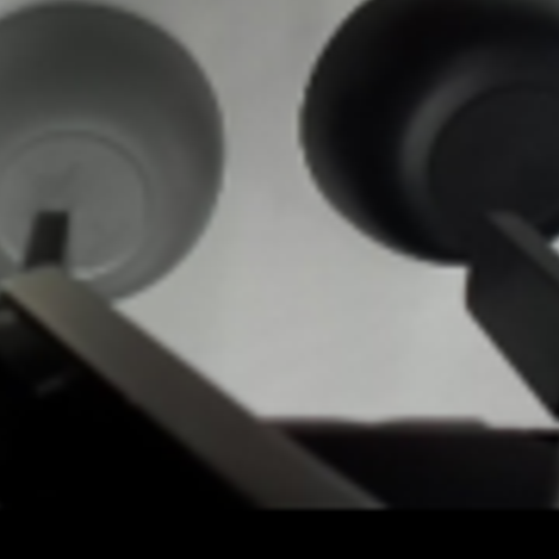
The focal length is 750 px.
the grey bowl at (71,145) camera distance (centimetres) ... 35.1
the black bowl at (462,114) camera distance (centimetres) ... 40.4
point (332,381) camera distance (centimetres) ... 54.9
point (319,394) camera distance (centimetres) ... 55.2
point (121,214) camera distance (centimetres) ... 37.5
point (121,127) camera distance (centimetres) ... 36.2
